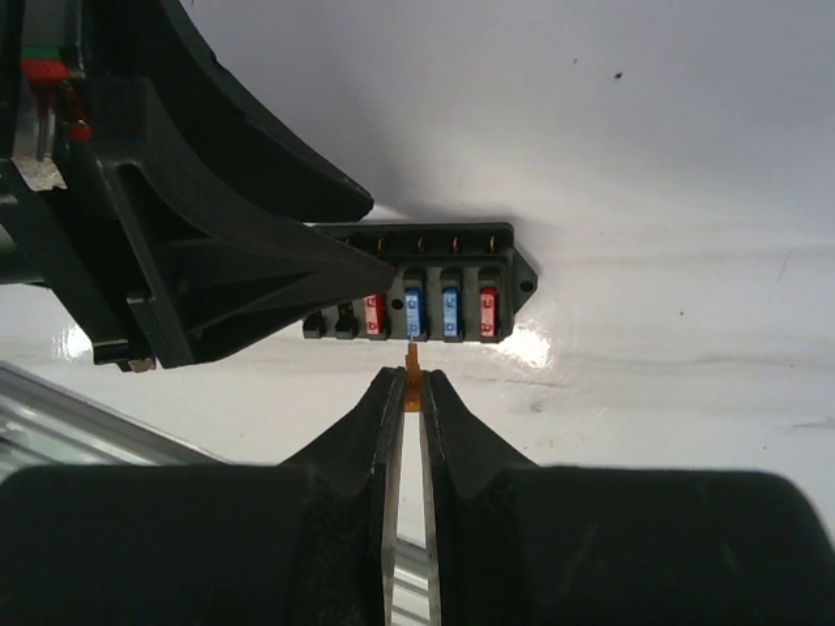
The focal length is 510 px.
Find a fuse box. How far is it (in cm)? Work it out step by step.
Position in the image: (431, 248)
Opposite edges: (420, 340), (423, 223)
Size in pixels = sqrt((423 - 420)^2 + (340 - 223)^2) = 117 px
True size: about 5.0 cm
Depth = focal length * true size / size in pixels = 510 * 5.0 / 117 = 21.8 cm
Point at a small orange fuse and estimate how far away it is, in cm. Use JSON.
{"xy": [414, 369], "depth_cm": 14.1}
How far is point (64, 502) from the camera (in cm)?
3.2
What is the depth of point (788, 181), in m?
0.191
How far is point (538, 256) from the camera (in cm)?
22.5
